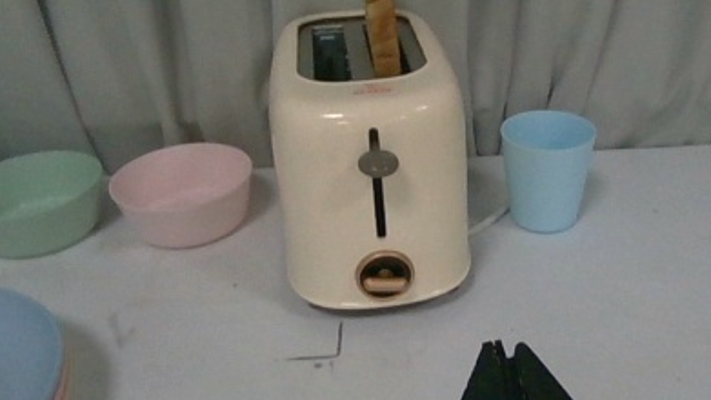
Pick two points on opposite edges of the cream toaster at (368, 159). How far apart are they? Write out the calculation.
Real span ≈ 12.8 cm
Endpoints: (274, 168), (466, 150)
Span in the image = √((466 - 274)² + (168 - 150)²) = 193 px
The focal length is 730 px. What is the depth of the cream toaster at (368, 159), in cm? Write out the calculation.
Distance from the camera = focal length · real span / span in the image = 730 · 12.8 / 193 = 48.4 cm
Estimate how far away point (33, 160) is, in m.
0.665
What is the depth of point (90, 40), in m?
0.629
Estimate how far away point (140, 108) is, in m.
0.670
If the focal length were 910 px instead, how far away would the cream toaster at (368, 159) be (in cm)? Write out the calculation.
Distance from the camera = focal length · real span / span in the image = 910 · 12.8 / 193 = 60.4 cm
